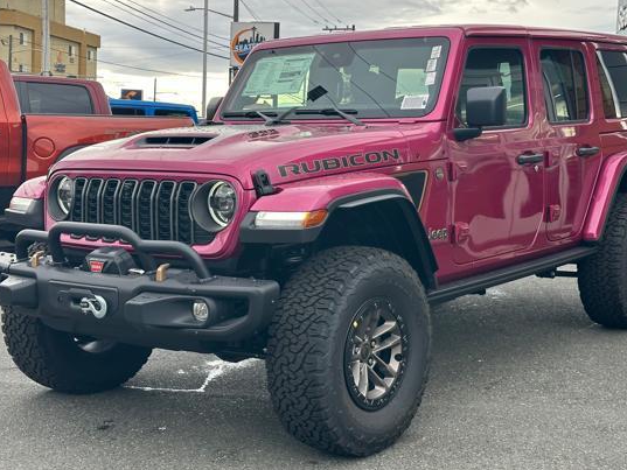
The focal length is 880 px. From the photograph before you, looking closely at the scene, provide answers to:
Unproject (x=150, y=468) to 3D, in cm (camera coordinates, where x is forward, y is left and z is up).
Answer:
(380, 70, -100)

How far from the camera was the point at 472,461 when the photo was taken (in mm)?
3833

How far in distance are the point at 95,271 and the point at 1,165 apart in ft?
19.4

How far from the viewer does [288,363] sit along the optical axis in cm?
361

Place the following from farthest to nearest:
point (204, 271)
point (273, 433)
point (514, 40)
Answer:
point (514, 40), point (273, 433), point (204, 271)

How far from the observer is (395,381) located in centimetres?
399

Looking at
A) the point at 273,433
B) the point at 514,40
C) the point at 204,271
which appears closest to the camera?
the point at 204,271

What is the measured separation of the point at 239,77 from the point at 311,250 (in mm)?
1859

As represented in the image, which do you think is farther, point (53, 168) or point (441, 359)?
point (441, 359)

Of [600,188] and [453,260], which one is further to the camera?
[600,188]

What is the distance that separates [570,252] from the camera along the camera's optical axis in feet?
18.5

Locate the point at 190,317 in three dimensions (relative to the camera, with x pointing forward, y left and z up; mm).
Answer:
(3535, 488, -330)

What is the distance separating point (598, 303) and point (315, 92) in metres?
2.60

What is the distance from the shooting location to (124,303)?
3555 millimetres

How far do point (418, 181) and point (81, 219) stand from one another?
162cm

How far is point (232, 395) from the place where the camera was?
15.7 feet

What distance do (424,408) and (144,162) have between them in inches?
75.0

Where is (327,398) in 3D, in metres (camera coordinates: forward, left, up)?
(3.60, -0.06, -0.66)

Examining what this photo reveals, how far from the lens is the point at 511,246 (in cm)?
508

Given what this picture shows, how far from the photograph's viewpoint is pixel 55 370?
180 inches

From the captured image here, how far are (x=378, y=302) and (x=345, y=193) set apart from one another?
20.6 inches

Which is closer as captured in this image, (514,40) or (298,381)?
(298,381)

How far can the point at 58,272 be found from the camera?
382 cm
